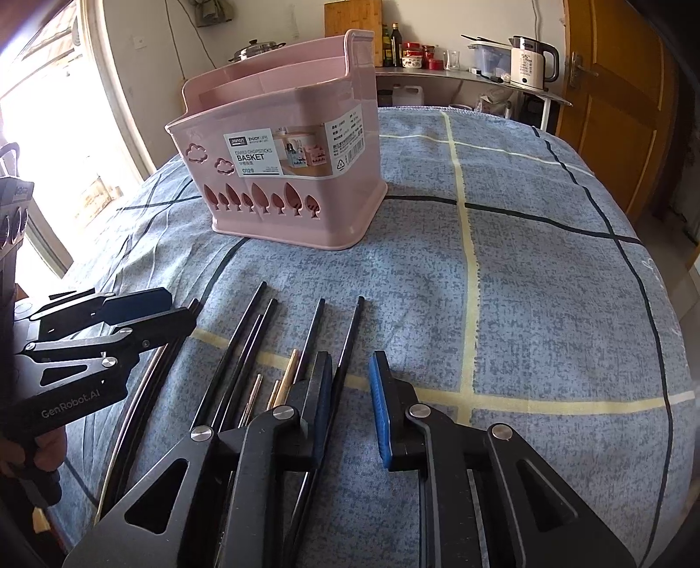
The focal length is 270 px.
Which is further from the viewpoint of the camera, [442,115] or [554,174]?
[442,115]

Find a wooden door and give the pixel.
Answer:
[612,88]

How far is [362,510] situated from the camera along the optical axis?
8.4 cm

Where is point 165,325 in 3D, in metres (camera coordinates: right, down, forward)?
(-0.102, 0.018, 0.125)

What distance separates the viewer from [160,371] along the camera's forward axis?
13.6 centimetres

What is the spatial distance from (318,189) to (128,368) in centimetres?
14.2

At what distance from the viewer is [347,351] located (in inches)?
5.17

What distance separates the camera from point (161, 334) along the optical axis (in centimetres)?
12.1

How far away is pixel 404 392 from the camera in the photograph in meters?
0.094

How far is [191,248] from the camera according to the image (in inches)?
8.01

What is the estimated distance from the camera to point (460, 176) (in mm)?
220

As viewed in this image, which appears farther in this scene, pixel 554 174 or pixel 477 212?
pixel 554 174

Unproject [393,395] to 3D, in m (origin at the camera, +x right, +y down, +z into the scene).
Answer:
(0.016, 0.036, 0.089)

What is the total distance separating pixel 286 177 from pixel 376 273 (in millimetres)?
81

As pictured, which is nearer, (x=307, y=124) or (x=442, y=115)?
(x=307, y=124)

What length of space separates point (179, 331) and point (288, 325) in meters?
0.067

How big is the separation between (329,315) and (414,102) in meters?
1.383

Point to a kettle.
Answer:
(531, 61)

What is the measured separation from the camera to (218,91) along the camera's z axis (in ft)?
0.492
